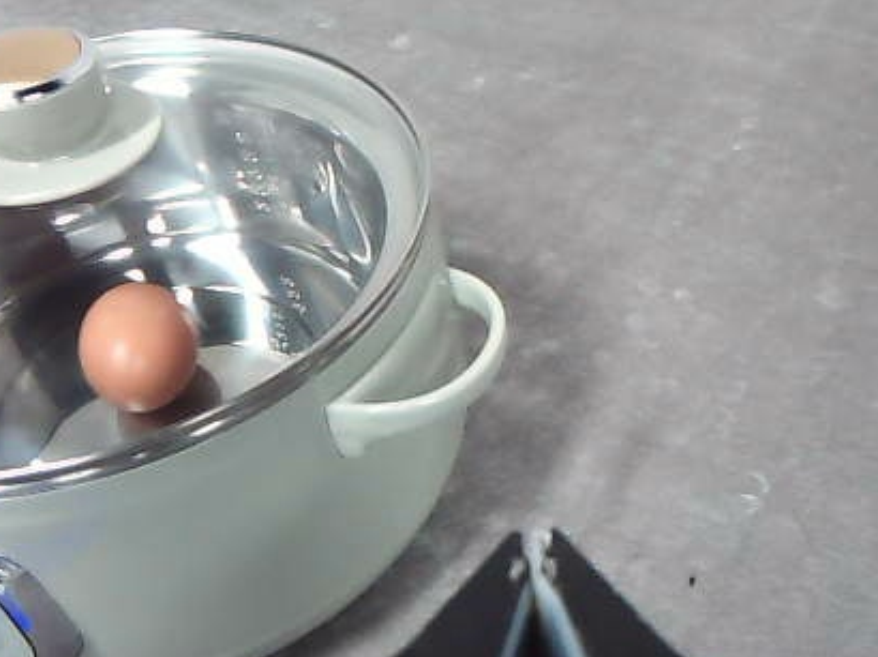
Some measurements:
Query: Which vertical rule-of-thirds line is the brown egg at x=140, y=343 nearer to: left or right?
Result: left
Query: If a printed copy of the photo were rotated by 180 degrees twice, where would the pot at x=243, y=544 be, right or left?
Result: left
